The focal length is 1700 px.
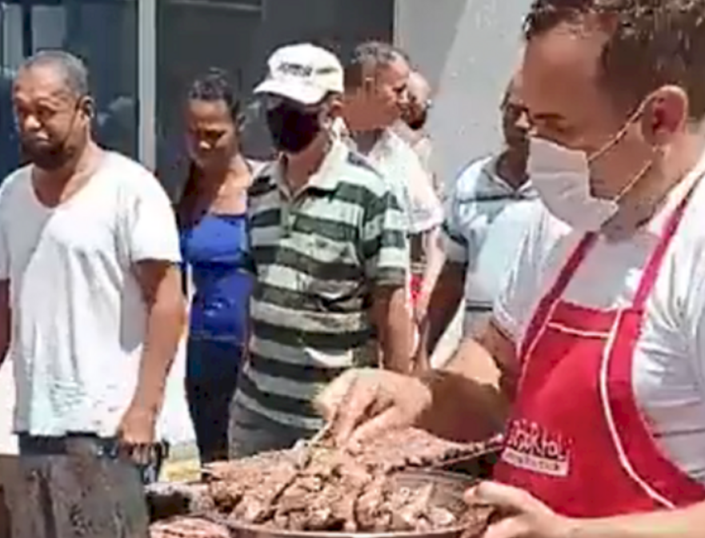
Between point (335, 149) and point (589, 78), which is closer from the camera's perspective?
point (589, 78)

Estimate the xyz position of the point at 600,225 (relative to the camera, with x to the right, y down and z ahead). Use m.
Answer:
(0.28, -0.05, 1.95)

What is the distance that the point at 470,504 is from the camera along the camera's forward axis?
1891 millimetres

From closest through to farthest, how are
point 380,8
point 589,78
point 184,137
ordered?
point 589,78, point 184,137, point 380,8

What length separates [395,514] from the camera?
197 centimetres

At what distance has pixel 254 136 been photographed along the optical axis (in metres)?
5.65

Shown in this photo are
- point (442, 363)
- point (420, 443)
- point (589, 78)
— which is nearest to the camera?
point (589, 78)

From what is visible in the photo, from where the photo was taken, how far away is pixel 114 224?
3830mm

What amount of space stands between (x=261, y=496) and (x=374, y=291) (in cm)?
188

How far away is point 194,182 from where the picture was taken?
4742mm

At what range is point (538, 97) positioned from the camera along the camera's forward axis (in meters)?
1.88

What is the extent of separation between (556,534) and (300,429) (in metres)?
2.07

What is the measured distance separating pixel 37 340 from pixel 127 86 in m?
4.01

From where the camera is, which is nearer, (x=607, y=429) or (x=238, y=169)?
(x=607, y=429)

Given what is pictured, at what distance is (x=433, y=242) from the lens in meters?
5.47

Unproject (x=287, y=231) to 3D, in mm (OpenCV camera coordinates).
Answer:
(-149, -86, 3912)

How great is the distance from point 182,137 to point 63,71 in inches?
116

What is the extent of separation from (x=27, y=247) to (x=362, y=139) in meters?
2.02

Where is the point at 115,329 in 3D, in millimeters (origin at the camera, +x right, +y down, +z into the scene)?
(-538, 138, 3870)

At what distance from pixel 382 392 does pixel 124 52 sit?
577 centimetres

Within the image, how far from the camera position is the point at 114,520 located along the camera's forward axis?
7.74 feet

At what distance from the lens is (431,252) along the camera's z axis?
17.7 feet

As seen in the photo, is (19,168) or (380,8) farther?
(380,8)
